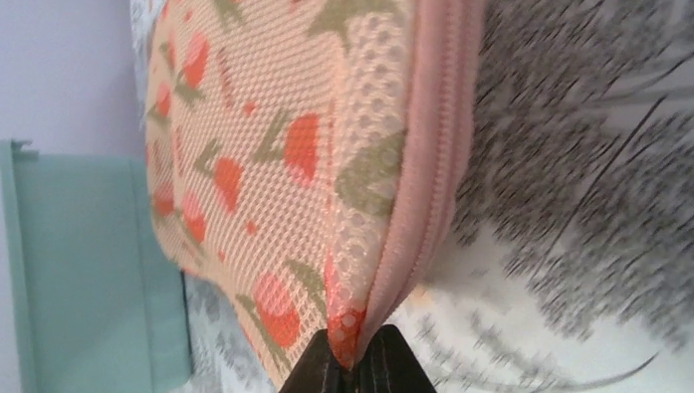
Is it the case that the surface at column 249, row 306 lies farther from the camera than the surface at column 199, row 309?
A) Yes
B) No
B
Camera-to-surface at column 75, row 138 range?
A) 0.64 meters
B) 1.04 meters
A
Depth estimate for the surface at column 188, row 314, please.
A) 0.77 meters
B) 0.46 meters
B
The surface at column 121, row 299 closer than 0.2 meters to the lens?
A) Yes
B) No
B
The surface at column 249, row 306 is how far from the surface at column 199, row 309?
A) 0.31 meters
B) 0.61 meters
A
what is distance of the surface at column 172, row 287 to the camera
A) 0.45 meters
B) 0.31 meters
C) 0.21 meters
A
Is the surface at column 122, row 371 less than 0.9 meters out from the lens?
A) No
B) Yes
B
